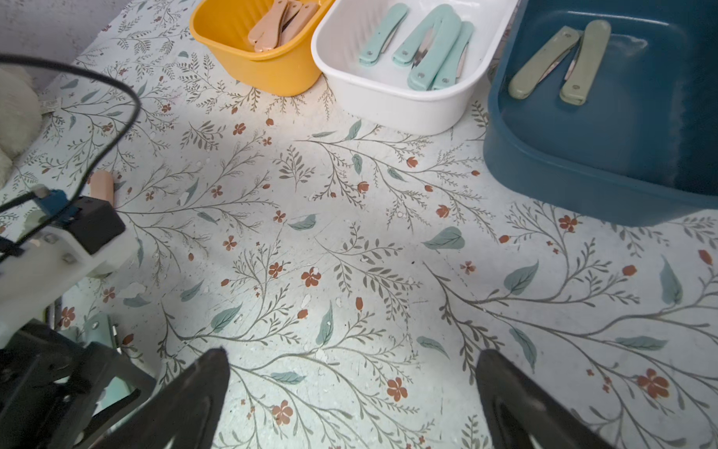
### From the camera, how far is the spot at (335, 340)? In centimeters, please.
21.8 cm

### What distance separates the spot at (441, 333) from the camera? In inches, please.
8.2 in

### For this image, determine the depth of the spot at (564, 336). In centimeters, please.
19.5 cm

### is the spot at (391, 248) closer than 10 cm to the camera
No

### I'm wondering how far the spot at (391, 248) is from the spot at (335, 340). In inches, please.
3.4 in

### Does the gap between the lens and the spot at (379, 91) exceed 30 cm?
No

